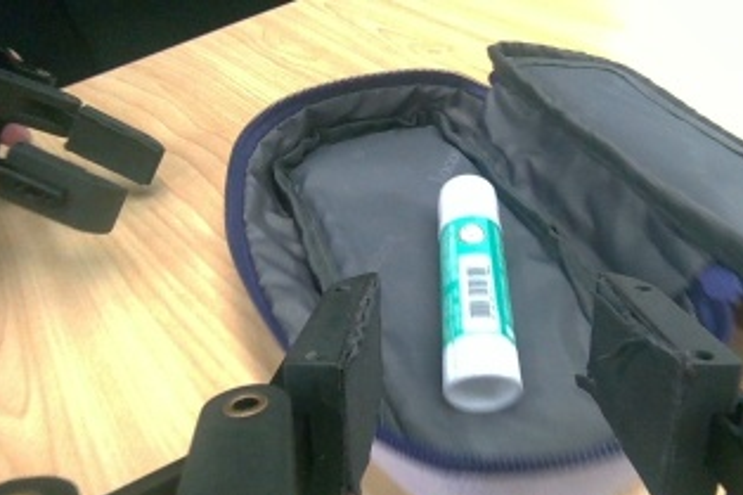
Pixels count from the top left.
### Give a pixel on the unzipped pencil case, and its distance along the optical axis in inches.
(334, 193), 10 inches

### the glue stick near (476, 285) how wide
Roughly is fine.
1 inch

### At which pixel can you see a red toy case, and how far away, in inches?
not in view

